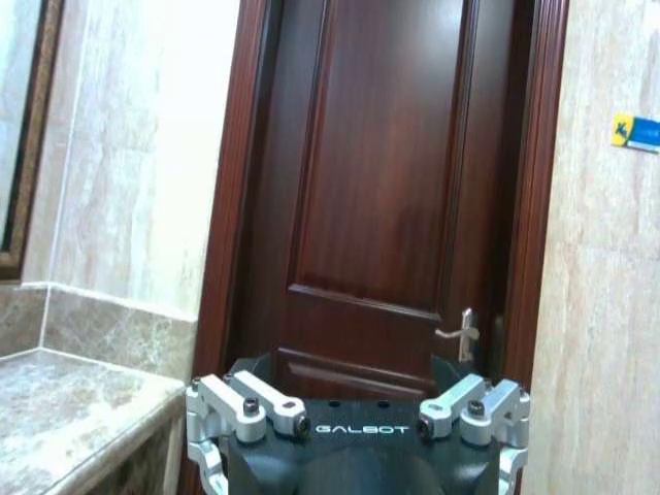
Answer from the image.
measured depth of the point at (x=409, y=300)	92 cm
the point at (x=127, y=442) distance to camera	56 cm
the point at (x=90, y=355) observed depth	80 cm
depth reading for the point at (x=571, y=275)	83 cm
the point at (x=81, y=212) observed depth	84 cm
